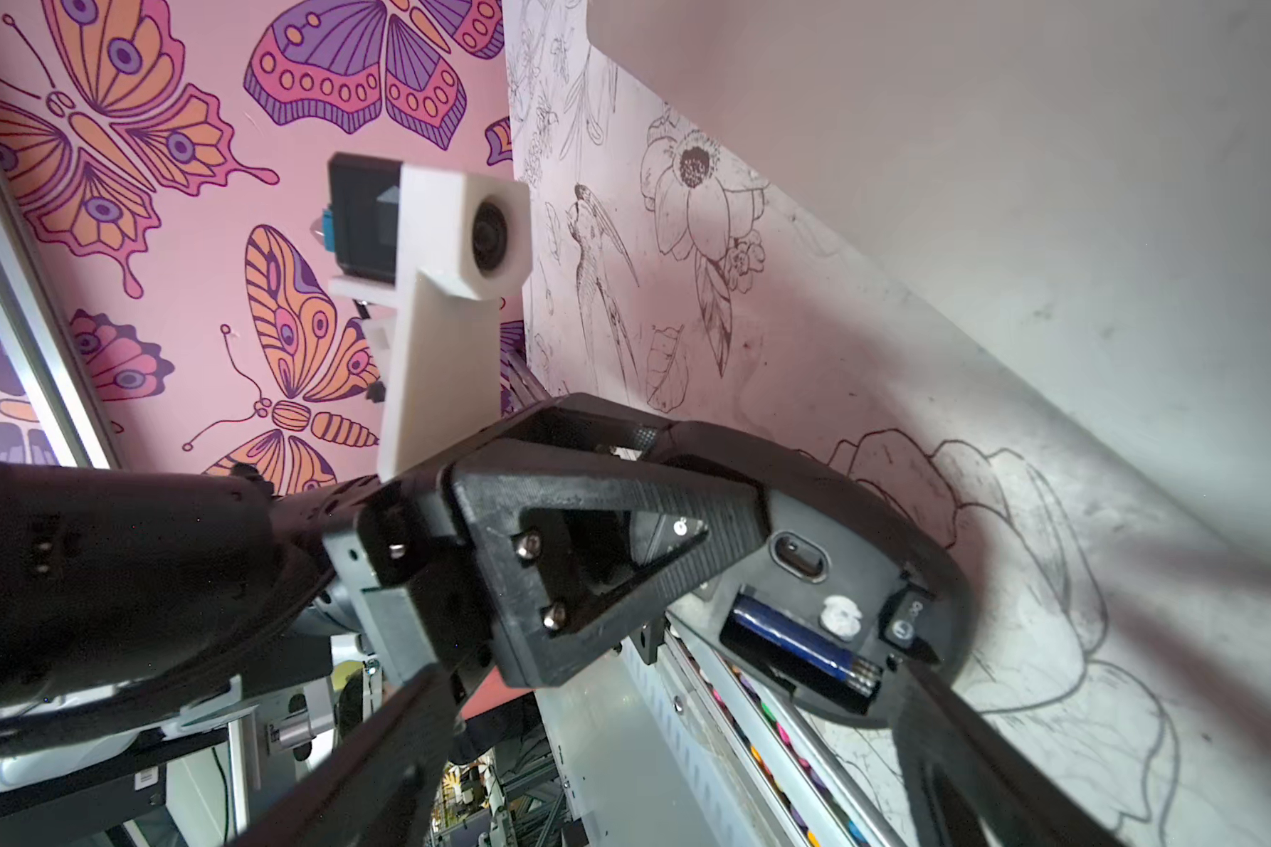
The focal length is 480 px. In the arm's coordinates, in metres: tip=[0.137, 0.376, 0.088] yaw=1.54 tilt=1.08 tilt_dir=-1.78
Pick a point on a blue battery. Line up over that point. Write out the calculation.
Blue battery: pixel (763, 621)
Spot straight below the gripper: (854, 609)
Gap right in the picture: about -0.018 m
Gap up in the picture: about -0.012 m
Picture right, in the arm's axes = (cos(yaw), sin(yaw)) = (cos(1.54), sin(1.54)) = (0.031, 1.000)
Picture up, in the arm's axes = (-sin(yaw), cos(yaw)) = (-1.000, 0.031)
Move = gap right * picture right + gap up * picture up = -0.018 * (0.031, 1.000) + (-0.012) * (-1.000, 0.031) = (0.011, -0.018) m
New position = tip + move = (0.137, 0.376) + (0.011, -0.018) = (0.148, 0.358) m
Distance to move = sqrt(0.011^2 + (-0.018)^2) = 0.021 m
Already lined up (within 0.02 m)? 0.021 >= 0.02, so no
